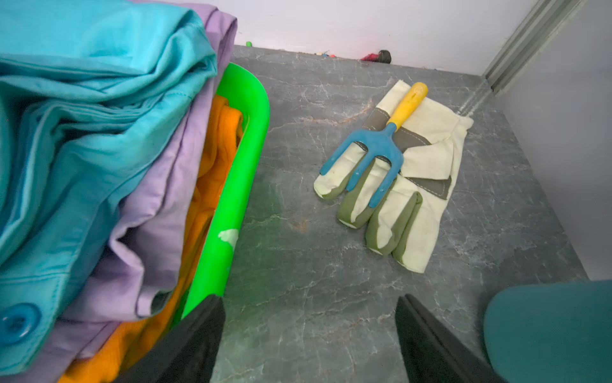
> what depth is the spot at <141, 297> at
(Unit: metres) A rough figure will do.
The spot at <141, 297> sits about 0.12 metres away.
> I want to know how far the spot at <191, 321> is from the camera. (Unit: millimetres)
Somewhere near 74 millimetres.
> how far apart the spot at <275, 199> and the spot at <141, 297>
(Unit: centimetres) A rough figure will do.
About 14 centimetres.
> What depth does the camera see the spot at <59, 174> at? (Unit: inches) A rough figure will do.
5 inches, roughly.
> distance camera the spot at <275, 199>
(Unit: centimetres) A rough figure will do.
The spot at <275, 199> sits about 24 centimetres away.
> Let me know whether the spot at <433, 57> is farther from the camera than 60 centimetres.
nope
